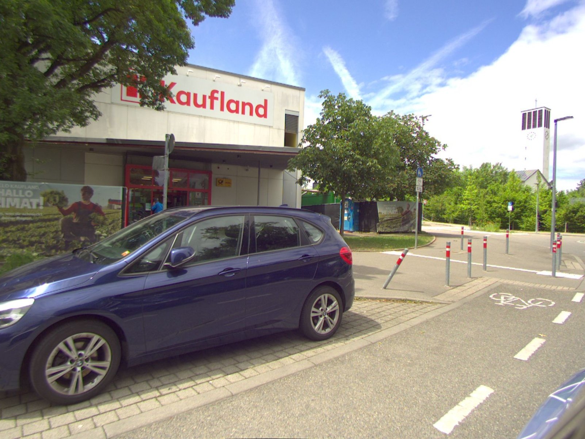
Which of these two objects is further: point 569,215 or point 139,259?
point 569,215

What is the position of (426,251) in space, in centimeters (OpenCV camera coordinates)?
(491, 113, 1372)

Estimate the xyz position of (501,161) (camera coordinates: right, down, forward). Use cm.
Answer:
(3344, -902, 6058)

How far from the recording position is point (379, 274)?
8.82 meters

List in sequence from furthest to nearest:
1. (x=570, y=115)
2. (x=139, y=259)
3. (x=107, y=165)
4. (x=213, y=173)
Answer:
(x=213, y=173)
(x=107, y=165)
(x=570, y=115)
(x=139, y=259)

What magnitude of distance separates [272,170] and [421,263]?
55.2ft

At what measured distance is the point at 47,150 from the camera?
63.9 ft

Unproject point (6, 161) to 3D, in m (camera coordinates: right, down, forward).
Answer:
(-10.65, -2.09, 12.86)

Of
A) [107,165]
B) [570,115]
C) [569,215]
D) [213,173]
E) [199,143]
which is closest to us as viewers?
[570,115]

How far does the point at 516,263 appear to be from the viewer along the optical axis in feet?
38.0

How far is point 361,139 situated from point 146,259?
13.8 meters

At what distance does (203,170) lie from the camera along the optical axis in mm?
21792

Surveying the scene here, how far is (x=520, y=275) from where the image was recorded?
952 centimetres

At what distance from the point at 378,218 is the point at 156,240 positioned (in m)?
20.6

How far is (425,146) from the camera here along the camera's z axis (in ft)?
81.4

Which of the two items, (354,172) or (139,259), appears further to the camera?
(354,172)

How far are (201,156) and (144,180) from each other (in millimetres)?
5977

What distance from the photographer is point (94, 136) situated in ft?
67.5

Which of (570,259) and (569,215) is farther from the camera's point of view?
(569,215)

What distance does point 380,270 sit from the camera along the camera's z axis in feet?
31.3

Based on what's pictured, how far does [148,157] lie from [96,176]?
10.5ft

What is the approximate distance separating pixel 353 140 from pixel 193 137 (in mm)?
12291

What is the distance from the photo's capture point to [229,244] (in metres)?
4.13
